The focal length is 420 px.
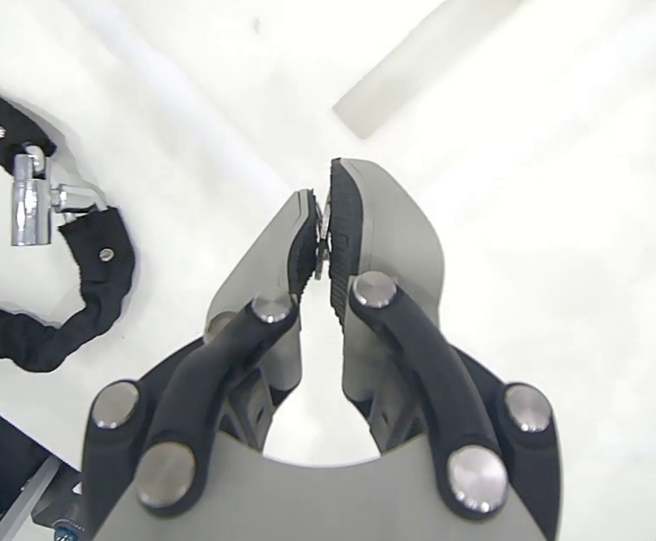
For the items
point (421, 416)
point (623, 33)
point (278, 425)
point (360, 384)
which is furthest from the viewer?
point (278, 425)

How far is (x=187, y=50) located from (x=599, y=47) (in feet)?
0.60

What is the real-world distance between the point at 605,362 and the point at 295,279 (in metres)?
0.26

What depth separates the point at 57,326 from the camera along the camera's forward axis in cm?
30.2

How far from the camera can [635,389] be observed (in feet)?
0.91

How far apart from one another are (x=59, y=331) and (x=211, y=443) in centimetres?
26.1

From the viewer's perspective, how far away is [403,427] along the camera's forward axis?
0.08 m

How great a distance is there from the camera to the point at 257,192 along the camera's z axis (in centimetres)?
24.2

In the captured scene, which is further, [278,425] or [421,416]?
[278,425]

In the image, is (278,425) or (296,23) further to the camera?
(278,425)

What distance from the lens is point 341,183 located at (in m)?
0.11

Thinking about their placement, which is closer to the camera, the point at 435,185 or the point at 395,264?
the point at 395,264

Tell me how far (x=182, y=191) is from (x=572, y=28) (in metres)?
0.22

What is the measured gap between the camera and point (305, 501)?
0.208ft

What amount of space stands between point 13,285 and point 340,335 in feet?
0.75

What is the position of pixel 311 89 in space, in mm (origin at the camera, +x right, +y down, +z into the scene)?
(-9, -82, 176)

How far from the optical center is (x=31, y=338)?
0.28m

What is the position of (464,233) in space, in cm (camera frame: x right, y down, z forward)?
(7.9, -2.1, 23.8)

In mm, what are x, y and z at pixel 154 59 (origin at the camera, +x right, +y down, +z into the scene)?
(-79, -92, 169)

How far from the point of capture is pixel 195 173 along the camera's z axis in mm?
240

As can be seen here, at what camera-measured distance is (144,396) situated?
0.08 meters

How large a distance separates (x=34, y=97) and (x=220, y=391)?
0.25 meters

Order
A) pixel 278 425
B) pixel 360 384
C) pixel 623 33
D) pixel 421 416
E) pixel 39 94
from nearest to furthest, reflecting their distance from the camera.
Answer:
pixel 421 416 < pixel 360 384 < pixel 623 33 < pixel 39 94 < pixel 278 425
